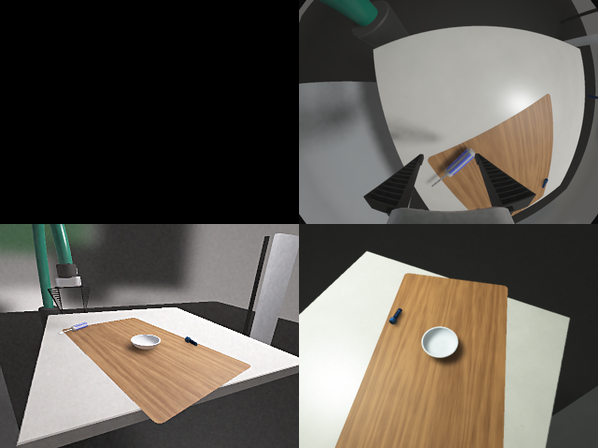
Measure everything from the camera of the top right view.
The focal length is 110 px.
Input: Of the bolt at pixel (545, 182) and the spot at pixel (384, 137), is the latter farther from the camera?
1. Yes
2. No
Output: 1
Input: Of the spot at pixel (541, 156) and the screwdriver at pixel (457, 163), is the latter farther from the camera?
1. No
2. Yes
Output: 1
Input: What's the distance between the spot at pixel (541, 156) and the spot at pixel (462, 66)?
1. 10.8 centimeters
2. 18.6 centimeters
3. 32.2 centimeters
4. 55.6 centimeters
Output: 3
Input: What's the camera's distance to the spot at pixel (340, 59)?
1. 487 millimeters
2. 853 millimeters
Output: 2
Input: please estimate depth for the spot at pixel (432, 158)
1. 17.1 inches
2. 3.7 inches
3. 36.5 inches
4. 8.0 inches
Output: 4
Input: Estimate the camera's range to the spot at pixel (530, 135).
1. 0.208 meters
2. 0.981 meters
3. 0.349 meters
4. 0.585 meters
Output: 1
